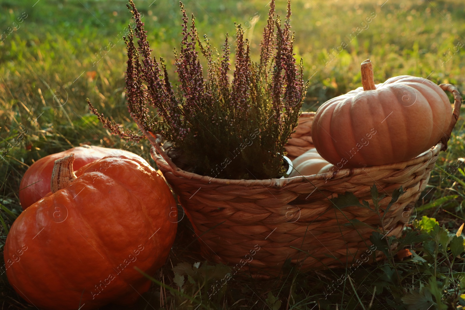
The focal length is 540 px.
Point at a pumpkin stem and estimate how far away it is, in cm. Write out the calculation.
Pixel: (62, 173)
Edge pixels: (54, 192), (71, 153)
Size in pixels = sqrt((71 - 54)^2 + (192 - 153)^2) = 43 px
True size: about 5.7 cm
Distance = focal length * true size / size in pixels = 540 * 5.7 / 43 = 71.6 cm
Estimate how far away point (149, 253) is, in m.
0.700
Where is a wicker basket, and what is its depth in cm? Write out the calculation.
Pixel: (295, 207)
Edge pixels: (192, 223), (425, 186)
Size in pixels = sqrt((425 - 192)^2 + (223 - 186)^2) = 236 px
True size: about 31.2 cm
Distance = focal length * true size / size in pixels = 540 * 31.2 / 236 = 71.4 cm
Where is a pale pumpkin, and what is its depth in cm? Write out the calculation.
Pixel: (381, 121)
Edge pixels: (313, 139), (450, 104)
Size in pixels = sqrt((450 - 313)^2 + (139 - 104)^2) = 141 px
True size: about 19.0 cm
Distance = focal length * true size / size in pixels = 540 * 19.0 / 141 = 72.8 cm
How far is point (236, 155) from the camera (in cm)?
73.4
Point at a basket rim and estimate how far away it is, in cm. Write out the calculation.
Pixel: (306, 179)
Edge pixels: (159, 167), (447, 139)
Size in pixels = sqrt((447 - 159)^2 + (167 - 139)^2) = 289 px
True size: about 37.6 cm
Distance = focal length * true size / size in pixels = 540 * 37.6 / 289 = 70.3 cm
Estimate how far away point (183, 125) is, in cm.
74.8
